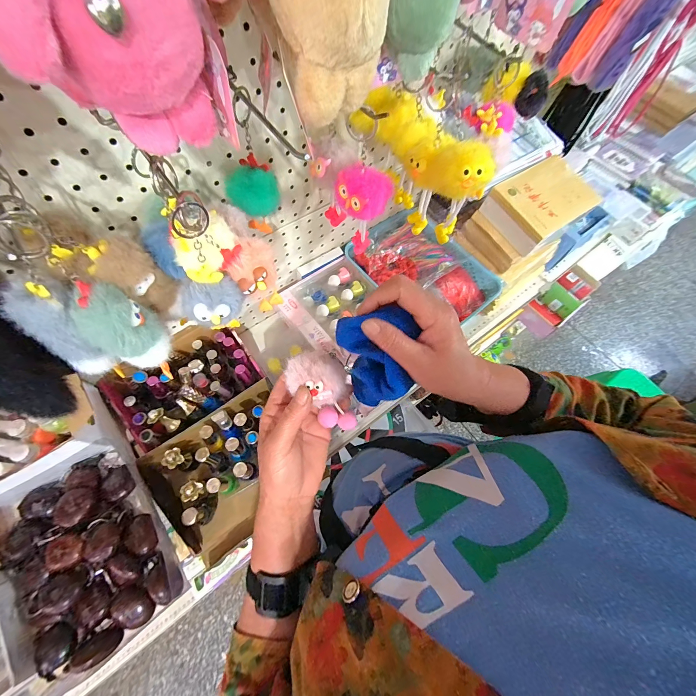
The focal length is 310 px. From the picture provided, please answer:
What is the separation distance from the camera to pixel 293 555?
295 millimetres

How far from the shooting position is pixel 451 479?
0.270m

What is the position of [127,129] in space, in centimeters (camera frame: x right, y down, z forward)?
(-10.9, -10.8, 15.3)

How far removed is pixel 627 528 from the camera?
18.7 centimetres

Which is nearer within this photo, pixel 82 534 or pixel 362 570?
pixel 362 570

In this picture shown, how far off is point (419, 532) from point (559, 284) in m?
0.879

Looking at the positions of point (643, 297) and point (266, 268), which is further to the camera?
point (643, 297)

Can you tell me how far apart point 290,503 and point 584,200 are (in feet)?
2.197

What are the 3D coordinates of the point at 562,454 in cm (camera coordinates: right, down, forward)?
(16.9, 8.4, 24.5)

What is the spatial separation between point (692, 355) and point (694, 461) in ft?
6.384

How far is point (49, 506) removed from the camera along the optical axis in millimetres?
396

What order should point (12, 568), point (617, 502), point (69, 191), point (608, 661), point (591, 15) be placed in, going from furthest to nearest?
point (591, 15) > point (12, 568) > point (69, 191) > point (617, 502) > point (608, 661)

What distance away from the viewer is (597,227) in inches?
28.26

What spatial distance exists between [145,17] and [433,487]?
32.8 centimetres

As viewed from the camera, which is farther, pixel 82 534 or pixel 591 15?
pixel 591 15

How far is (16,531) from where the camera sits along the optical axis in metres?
0.377

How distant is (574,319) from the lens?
61.31 inches

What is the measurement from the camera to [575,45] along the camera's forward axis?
496 millimetres

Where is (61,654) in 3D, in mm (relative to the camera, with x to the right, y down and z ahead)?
(-321, 342, 343)

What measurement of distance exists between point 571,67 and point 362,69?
59.4cm

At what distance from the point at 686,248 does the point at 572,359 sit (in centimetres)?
105.2

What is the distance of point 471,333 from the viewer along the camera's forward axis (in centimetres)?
66.9

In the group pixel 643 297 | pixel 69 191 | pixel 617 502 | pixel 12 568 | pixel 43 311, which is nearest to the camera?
pixel 617 502
